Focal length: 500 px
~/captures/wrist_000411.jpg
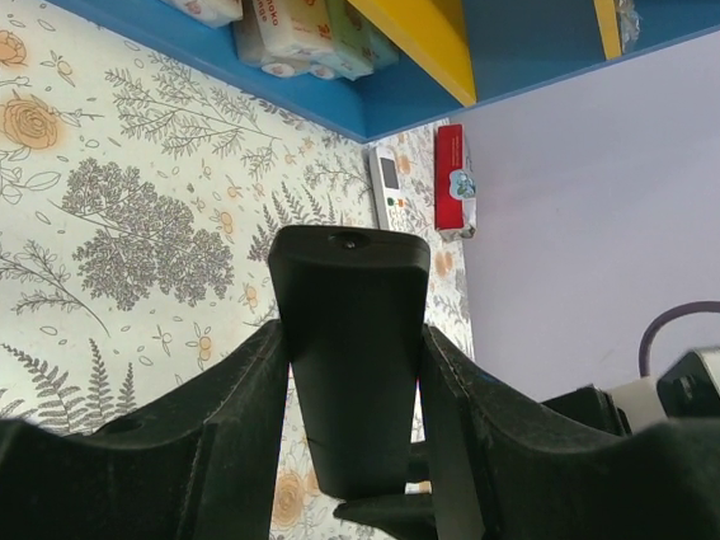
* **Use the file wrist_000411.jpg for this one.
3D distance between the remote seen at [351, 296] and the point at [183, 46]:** 30.9 centimetres
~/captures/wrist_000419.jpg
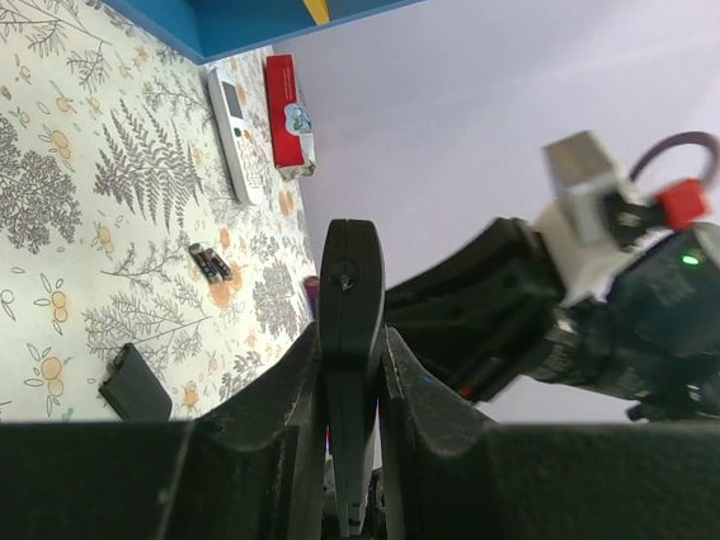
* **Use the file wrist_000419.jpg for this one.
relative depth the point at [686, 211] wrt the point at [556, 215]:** -4.8 centimetres
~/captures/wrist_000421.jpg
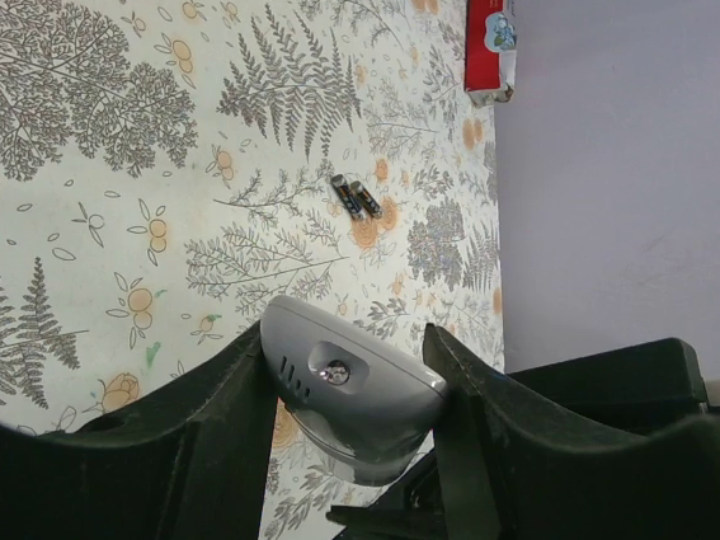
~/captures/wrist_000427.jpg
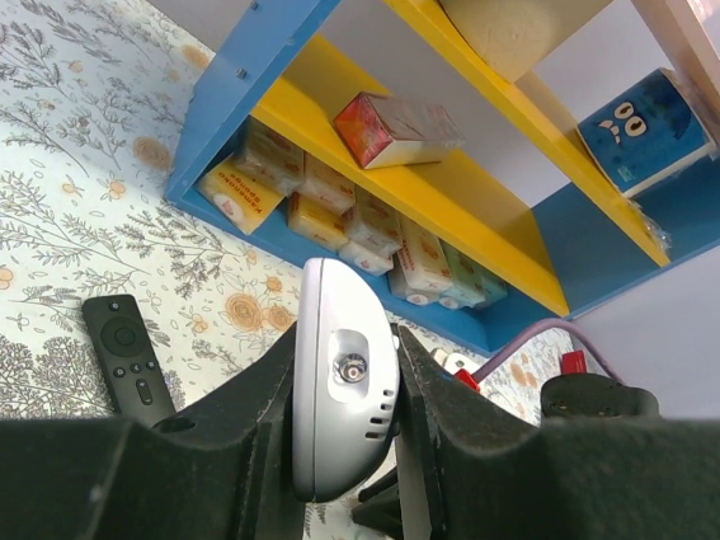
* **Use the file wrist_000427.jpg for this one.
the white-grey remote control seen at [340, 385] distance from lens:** 8.9 centimetres
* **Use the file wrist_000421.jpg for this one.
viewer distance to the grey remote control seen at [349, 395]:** 9.9 centimetres
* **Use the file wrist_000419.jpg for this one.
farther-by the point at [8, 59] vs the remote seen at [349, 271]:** 15.8 centimetres
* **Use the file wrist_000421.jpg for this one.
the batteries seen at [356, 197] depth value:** 38.8 centimetres
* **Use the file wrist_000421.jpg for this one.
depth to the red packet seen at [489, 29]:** 61.5 centimetres
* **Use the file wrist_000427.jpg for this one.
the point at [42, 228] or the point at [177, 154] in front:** The point at [42, 228]
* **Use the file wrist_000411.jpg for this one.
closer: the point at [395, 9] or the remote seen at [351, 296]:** The remote seen at [351, 296]
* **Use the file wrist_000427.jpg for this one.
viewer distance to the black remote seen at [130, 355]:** 35.5 centimetres
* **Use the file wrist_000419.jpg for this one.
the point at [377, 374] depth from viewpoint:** 10.6 centimetres
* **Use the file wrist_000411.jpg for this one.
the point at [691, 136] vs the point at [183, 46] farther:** The point at [691, 136]
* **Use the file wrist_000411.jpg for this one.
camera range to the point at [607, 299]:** 77.1 centimetres
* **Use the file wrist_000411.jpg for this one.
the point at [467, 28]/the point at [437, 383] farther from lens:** The point at [467, 28]
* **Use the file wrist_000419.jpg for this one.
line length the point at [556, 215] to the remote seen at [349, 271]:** 19.1 centimetres
